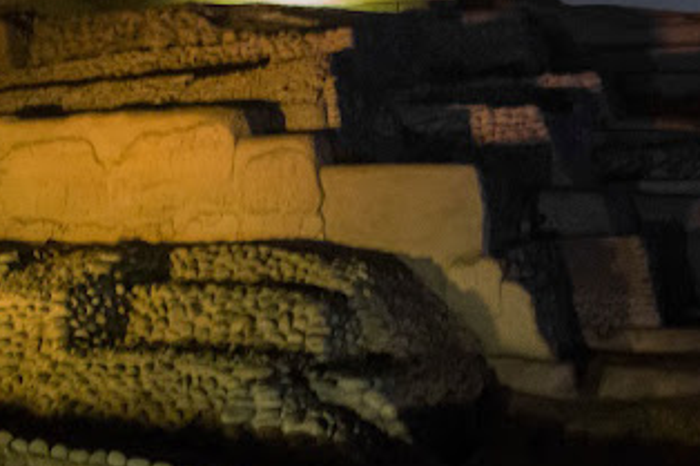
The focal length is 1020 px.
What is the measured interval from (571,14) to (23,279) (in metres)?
10.4

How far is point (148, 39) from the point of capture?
11069 millimetres

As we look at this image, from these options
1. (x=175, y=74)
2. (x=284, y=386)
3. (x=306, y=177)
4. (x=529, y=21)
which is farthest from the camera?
(x=529, y=21)

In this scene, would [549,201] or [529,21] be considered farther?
[529,21]

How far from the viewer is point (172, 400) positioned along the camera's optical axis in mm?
7065

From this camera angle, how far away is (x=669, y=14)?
625 inches

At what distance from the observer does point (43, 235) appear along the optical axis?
9.35 meters

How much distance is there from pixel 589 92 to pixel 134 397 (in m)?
6.87

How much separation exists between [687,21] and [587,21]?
55.3 inches

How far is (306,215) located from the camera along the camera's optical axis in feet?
27.9

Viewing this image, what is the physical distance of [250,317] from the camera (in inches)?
296

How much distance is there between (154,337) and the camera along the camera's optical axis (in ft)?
25.3

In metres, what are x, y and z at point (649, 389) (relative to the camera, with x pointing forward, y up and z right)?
(7.77, -1.13, 2.16)

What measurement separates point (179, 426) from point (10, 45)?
254 inches

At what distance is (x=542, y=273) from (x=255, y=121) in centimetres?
271

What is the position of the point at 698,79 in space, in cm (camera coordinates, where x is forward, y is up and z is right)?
(1500, 217, 486)

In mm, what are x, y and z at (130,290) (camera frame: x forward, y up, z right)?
(8116, -468, -1764)

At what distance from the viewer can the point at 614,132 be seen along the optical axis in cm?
1186

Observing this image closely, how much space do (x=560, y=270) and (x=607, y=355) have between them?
0.87 m

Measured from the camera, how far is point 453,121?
1031cm

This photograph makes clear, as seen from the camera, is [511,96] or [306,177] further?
[511,96]

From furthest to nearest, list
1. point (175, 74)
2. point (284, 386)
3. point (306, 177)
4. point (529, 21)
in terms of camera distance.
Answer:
point (529, 21) → point (175, 74) → point (306, 177) → point (284, 386)

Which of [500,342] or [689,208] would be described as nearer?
[500,342]
